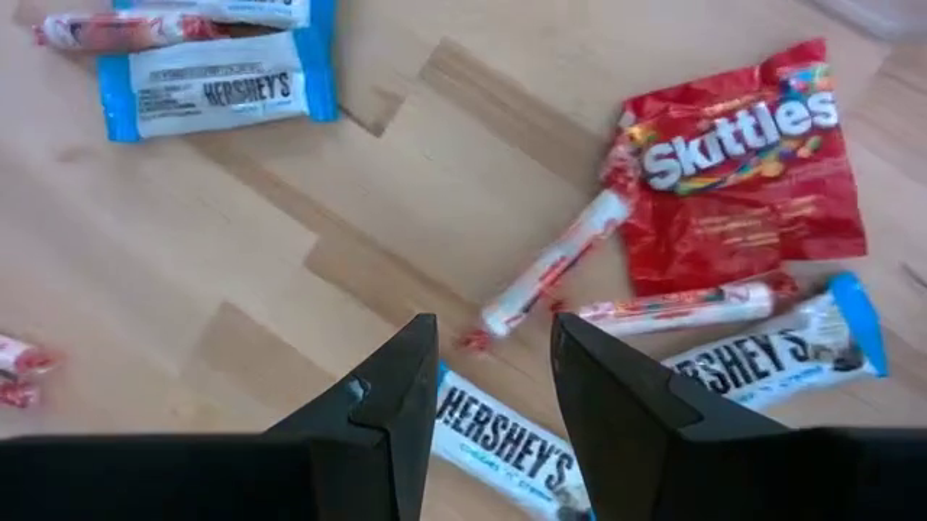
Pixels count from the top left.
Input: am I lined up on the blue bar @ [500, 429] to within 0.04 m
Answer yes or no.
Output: no
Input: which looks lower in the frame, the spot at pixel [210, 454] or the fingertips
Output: the spot at pixel [210, 454]
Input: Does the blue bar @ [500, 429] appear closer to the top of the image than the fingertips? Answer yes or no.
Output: no
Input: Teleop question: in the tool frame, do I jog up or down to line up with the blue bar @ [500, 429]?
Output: down
